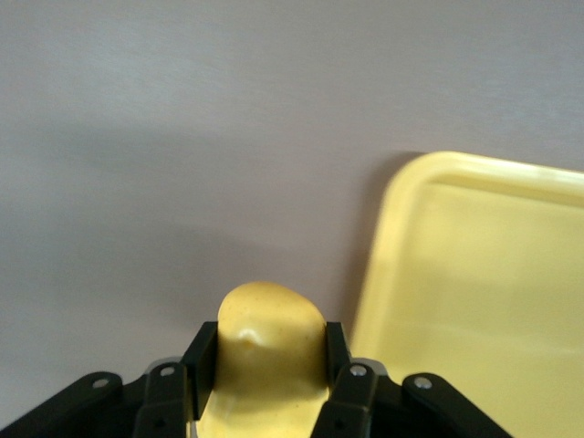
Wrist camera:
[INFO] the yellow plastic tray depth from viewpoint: 27 cm
